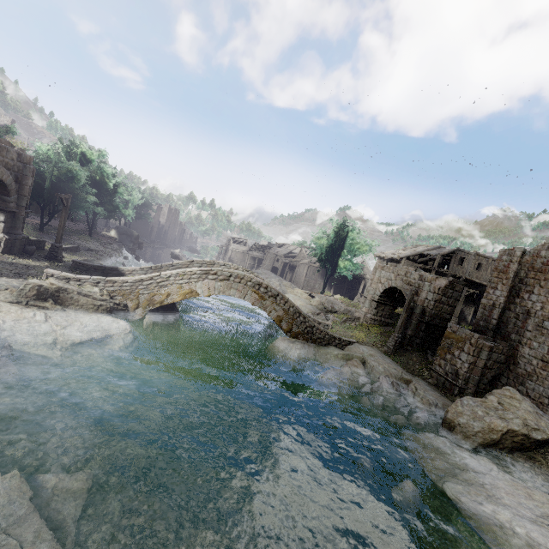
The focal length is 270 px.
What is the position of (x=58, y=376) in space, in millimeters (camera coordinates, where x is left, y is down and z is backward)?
(8031, 3784, -10219)

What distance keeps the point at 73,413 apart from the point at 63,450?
155 cm

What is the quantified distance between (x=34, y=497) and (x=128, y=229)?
52.8 meters

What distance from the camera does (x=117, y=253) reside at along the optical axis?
123ft

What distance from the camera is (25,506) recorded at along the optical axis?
224 inches

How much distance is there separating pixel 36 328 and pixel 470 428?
60.8 ft

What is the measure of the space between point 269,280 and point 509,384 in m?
27.4

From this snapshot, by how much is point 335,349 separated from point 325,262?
976 inches

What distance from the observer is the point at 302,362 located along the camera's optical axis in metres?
17.5

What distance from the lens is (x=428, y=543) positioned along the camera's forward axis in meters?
7.64

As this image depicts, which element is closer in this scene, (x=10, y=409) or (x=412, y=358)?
(x=10, y=409)

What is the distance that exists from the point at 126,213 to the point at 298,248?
3787cm

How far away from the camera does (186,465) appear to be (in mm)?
8461

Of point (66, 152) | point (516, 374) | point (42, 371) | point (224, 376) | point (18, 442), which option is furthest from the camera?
point (66, 152)

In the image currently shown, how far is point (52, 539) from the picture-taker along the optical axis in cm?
535

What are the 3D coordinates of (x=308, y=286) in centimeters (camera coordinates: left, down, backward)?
(-635, 217, -5141)

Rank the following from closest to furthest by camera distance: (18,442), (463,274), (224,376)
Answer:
(18,442)
(224,376)
(463,274)

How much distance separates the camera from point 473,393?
1544 centimetres

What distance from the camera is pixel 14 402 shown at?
331 inches

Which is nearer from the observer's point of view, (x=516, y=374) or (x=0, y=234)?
(x=516, y=374)

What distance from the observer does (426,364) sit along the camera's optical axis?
18531 millimetres

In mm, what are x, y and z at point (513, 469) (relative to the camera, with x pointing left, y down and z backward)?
(-9329, 7620, -10719)

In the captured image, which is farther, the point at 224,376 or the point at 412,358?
the point at 412,358
